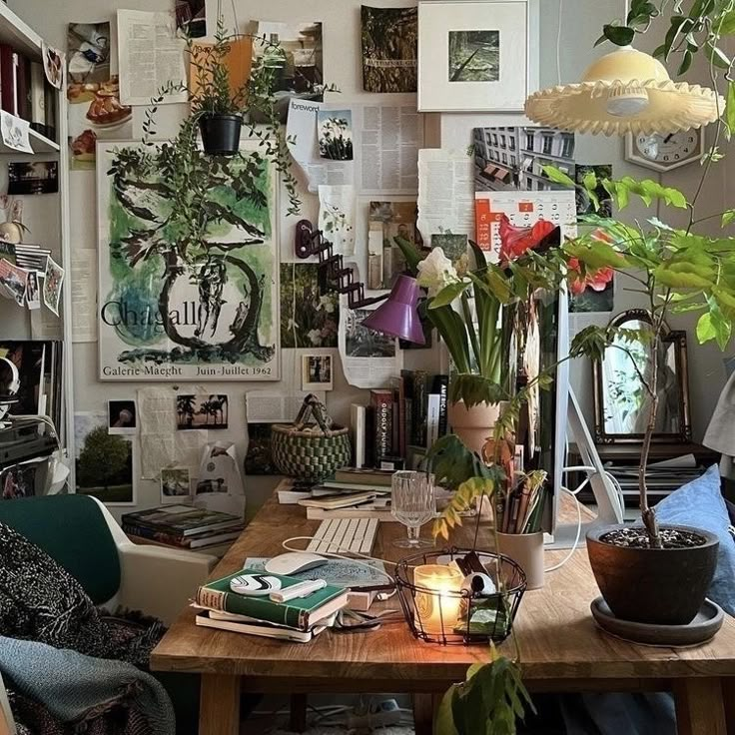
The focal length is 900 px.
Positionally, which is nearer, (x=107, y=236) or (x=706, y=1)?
(x=706, y=1)

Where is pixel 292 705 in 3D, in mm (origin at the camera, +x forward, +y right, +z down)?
(2324, -195, 875)

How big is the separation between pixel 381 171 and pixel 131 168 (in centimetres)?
76

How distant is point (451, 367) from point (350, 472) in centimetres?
44

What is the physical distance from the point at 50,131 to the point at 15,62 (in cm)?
24

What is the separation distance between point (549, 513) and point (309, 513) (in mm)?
681

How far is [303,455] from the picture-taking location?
2.46 meters

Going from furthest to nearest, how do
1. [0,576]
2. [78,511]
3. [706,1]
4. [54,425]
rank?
[54,425], [78,511], [0,576], [706,1]

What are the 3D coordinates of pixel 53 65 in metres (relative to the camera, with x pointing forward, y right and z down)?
(2.61, -0.91, -0.88)

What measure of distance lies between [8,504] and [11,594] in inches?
12.0

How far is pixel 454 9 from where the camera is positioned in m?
2.59

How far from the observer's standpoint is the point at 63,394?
2648 mm

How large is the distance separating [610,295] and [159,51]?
1.56 metres

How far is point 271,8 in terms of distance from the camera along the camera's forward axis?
8.86 feet

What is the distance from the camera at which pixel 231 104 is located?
269cm

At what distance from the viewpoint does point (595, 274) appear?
4.38 ft

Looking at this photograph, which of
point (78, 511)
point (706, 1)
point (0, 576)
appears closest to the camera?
point (706, 1)

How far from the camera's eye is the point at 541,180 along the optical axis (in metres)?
2.61

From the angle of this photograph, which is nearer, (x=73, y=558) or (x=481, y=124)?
(x=73, y=558)

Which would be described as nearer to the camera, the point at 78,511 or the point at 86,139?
the point at 78,511

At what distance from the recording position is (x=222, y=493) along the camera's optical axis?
2727mm

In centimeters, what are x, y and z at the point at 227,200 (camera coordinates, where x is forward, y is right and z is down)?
(271, -42, -51)

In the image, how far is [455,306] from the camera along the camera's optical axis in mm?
2555
